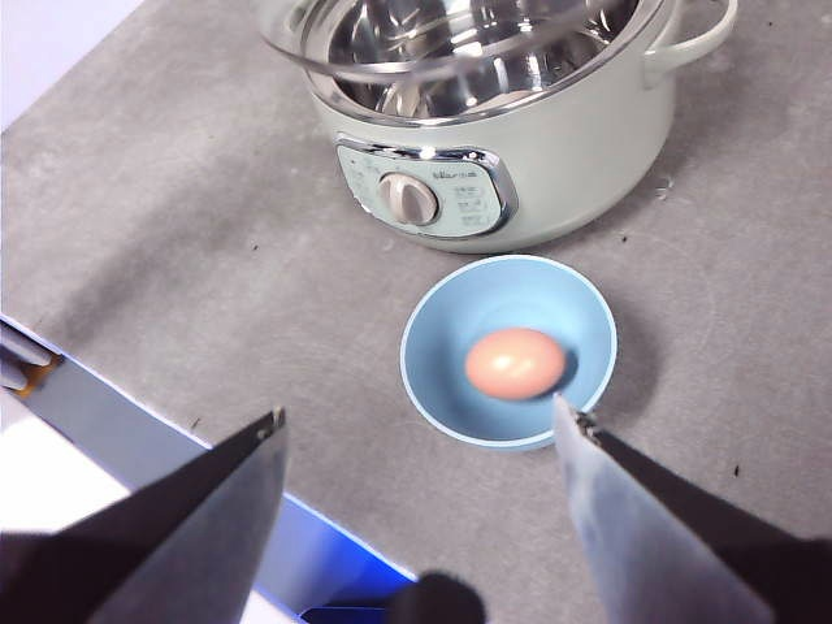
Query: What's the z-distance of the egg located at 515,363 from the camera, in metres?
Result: 0.336 m
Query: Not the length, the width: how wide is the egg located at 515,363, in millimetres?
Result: 58 mm
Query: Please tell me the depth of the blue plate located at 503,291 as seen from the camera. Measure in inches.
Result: 14.6 in
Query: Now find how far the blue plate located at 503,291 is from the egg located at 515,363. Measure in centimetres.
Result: 5.6 cm
